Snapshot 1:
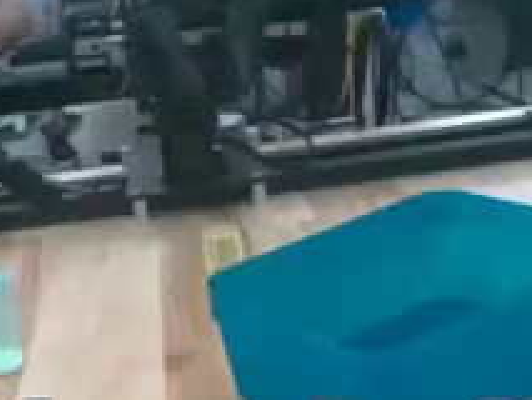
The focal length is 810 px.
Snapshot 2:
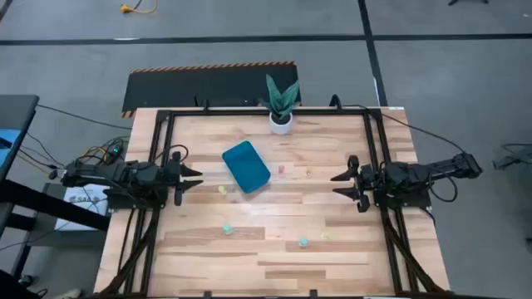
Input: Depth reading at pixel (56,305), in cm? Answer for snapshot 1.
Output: 56.7
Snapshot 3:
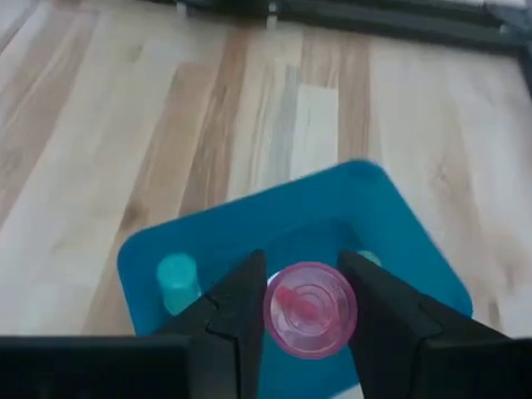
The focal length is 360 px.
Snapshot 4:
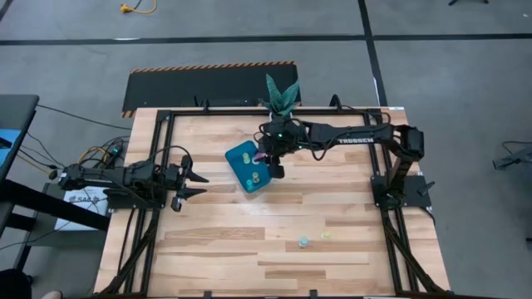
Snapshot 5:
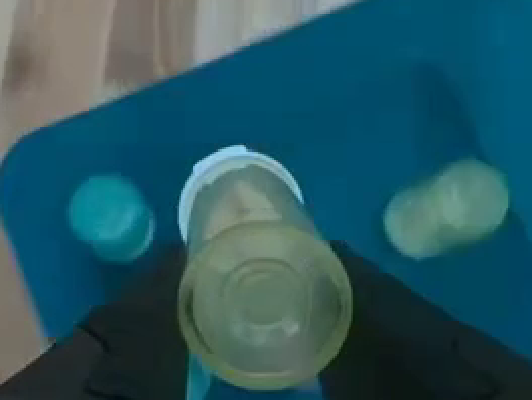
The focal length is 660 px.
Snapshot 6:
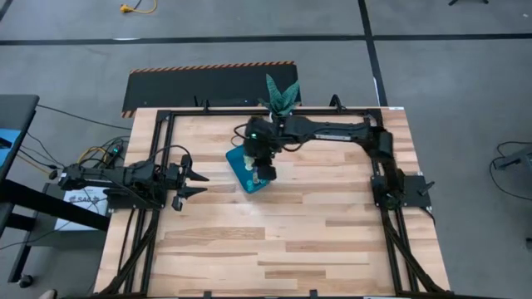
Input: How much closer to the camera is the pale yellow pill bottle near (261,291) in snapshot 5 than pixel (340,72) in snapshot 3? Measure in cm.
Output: 32.0
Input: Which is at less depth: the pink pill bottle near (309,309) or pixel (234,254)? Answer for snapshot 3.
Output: pink pill bottle near (309,309)
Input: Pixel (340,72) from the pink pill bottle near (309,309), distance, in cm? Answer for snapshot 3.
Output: 36.6
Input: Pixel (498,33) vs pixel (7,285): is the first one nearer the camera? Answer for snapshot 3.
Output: no
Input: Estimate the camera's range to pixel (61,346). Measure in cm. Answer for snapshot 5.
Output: 6.9
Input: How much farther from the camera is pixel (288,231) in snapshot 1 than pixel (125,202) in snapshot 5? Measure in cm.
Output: 46.8
